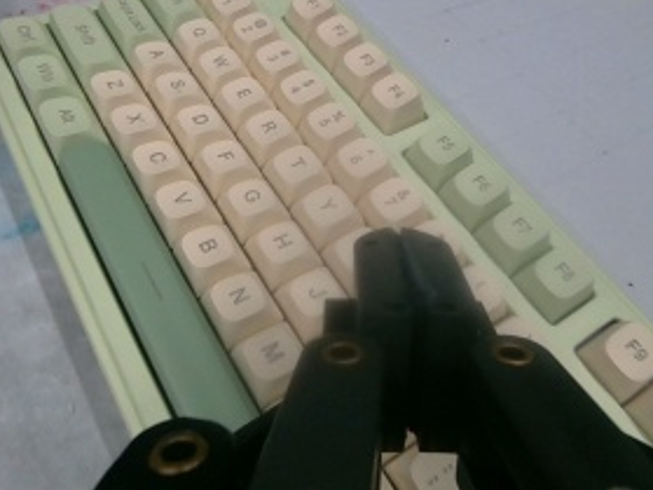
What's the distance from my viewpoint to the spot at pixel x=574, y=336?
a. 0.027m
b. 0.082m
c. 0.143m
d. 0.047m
c

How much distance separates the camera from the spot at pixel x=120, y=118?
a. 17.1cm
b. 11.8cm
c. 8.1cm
a

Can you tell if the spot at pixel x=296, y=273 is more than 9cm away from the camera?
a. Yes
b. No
a

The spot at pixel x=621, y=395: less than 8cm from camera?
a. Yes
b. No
b

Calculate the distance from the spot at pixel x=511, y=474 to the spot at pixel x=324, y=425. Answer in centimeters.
2.3cm

